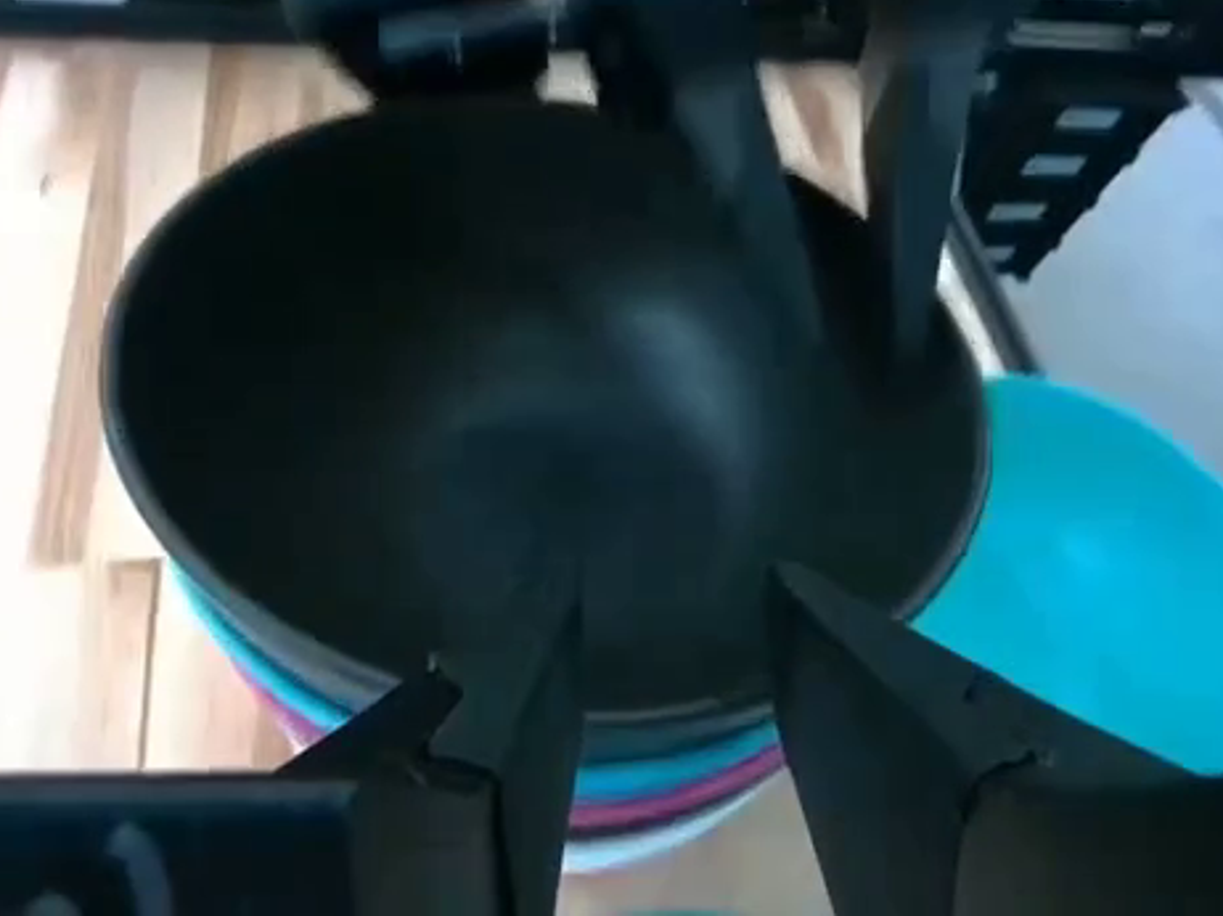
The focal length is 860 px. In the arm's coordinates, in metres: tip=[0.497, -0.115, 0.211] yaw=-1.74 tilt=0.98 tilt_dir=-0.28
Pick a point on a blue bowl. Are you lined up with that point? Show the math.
Blue bowl: at (1115, 599)
Where the gripper would land if lowered vertically: (532, 866)
Gap right in the image ≈ 0.202 m
Gap up in the image ≈ 0.086 m
Image right, in the arm's axes = (cos(yaw), sin(yaw)) = (cos(-1.74), sin(-1.74)) = (-0.168, -0.986)
Image up, in the arm's axes = (-sin(yaw), cos(yaw)) = (0.986, -0.168)
Move = gap right × image right + gap up × image up = 0.202 × (-0.168, -0.986) + 0.086 × (0.986, -0.168) = (0.051, -0.214) m
Target = tip + move = (0.497, -0.115) + (0.051, -0.214) = (0.548, -0.329) m
Distance to move = √(0.051² + (-0.214)²) = 0.220 m
Lined up (within 0.02 m)? 0.220 ≥ 0.02, so no
